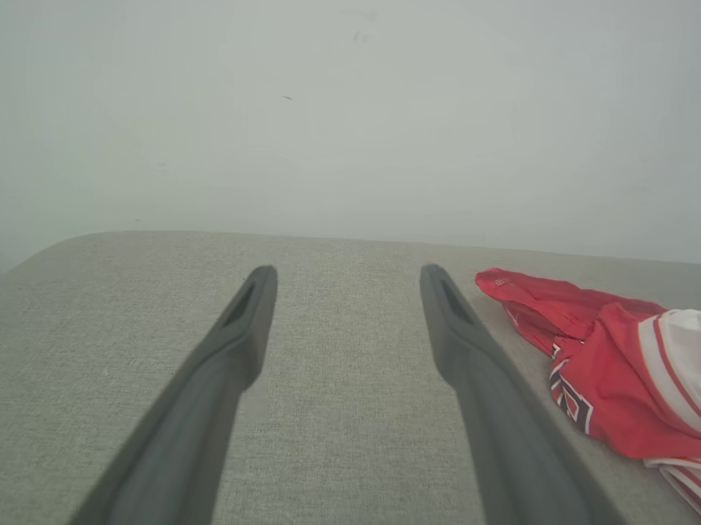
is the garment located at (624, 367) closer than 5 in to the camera No.
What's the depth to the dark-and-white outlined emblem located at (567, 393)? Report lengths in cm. 26 cm.
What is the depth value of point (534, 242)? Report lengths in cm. 68 cm.
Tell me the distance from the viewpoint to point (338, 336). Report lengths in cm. 32 cm.
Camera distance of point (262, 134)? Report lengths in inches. 23 in.
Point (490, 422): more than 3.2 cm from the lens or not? Yes.
